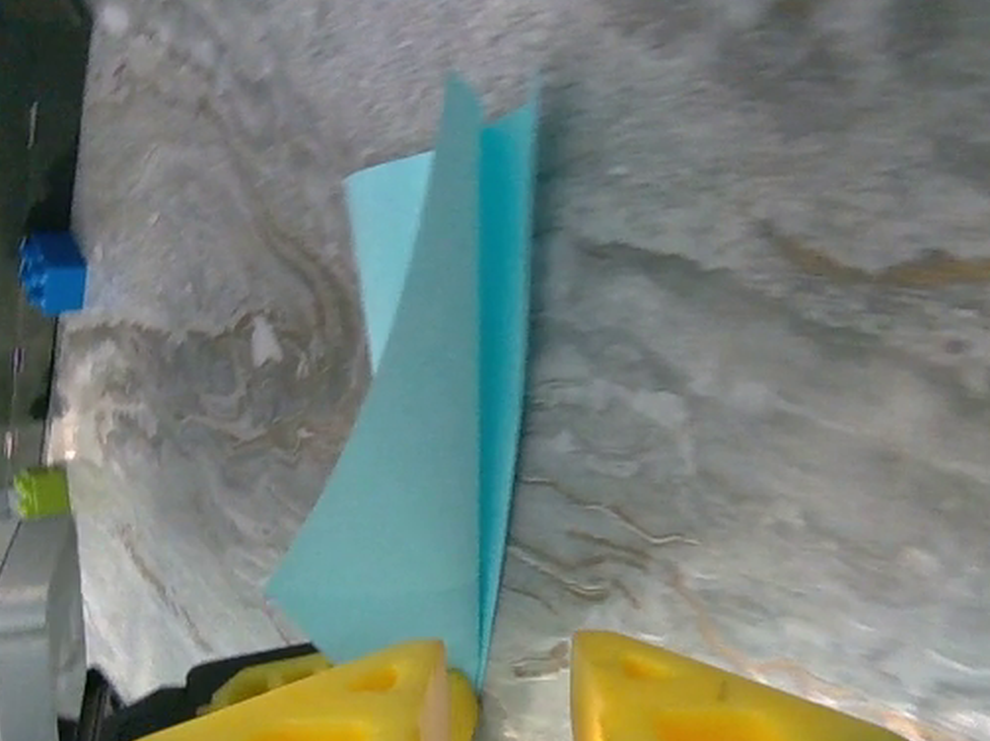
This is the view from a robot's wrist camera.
1. Length of the straight line joining the blue block at 54,267 and the paper at 395,556?
Just about 12.5 inches.
2. teleop here, will the blue block fit between the pads at 2 inches open? (Y/N)
Y.
3. between the paper at 395,556 and the blue block which is further from camera
The blue block is the more distant one.
